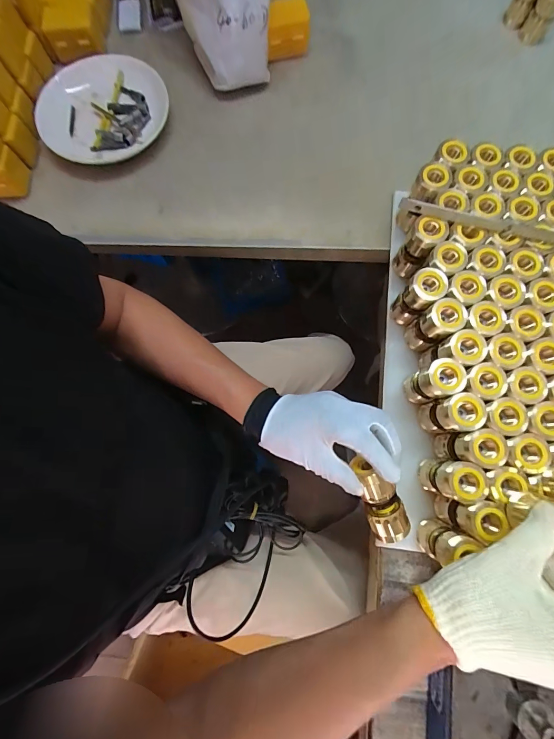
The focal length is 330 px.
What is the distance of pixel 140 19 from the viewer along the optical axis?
560mm

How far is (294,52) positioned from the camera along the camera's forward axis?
55.2cm

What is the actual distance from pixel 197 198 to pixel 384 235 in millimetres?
297

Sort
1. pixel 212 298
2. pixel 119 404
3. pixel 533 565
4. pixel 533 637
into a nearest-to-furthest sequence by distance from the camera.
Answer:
pixel 533 637 → pixel 533 565 → pixel 119 404 → pixel 212 298

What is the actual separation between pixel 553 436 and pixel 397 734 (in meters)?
0.38

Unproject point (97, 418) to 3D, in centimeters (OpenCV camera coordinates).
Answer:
(-22.4, 6.1, 41.7)

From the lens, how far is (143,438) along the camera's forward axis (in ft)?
1.42

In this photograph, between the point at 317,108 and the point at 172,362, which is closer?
the point at 172,362

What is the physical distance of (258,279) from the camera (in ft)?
3.93

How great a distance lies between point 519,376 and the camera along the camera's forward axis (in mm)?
367

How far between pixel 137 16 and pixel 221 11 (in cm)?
22.5

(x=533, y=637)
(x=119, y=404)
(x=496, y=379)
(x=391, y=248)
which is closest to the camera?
(x=533, y=637)

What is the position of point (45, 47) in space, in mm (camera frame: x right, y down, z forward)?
(-377, -523, 544)

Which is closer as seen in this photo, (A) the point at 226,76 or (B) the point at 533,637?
(B) the point at 533,637

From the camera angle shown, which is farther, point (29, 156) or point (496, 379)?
point (29, 156)

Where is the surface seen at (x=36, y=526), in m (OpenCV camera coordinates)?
(-0.274, 0.179, 0.381)

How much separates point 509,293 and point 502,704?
0.43 m

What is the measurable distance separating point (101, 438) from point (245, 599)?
1.095 ft

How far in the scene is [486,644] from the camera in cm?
23.9

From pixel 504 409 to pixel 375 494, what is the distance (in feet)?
0.56

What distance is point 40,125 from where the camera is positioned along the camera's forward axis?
52.0cm

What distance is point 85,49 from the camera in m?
0.53

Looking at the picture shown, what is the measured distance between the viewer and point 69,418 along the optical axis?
406 millimetres
